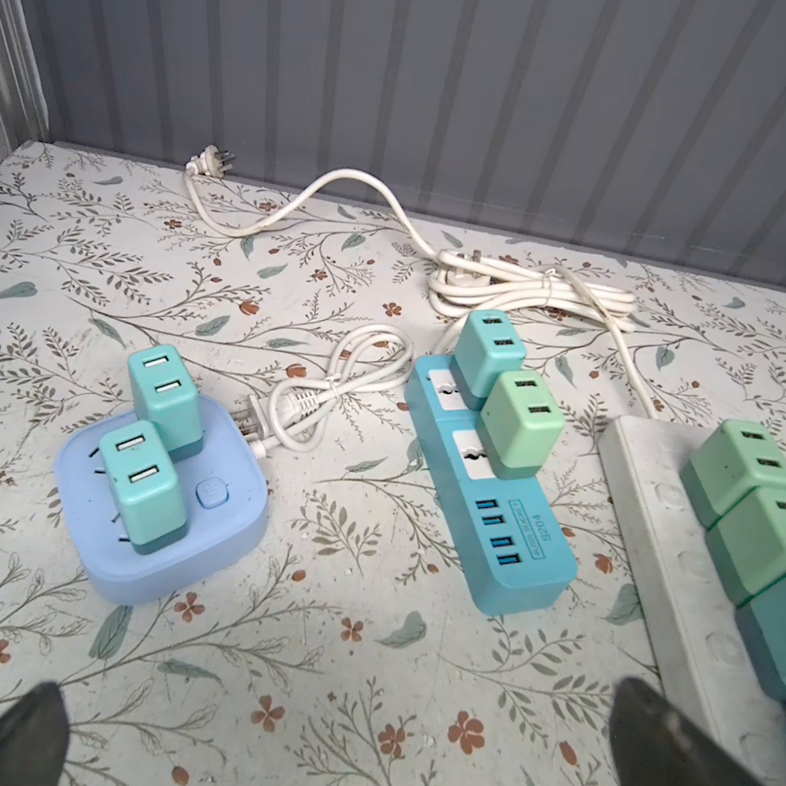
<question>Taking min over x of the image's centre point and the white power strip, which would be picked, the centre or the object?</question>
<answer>the centre</answer>
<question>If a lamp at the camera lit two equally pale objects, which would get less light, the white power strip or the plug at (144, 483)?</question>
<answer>the white power strip</answer>
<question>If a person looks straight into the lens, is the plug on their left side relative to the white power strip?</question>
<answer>no</answer>
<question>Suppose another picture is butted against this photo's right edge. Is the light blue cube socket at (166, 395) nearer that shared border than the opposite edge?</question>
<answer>no</answer>
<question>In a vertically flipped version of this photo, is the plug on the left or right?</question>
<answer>left</answer>
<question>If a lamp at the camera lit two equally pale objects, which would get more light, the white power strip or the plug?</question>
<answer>the plug</answer>
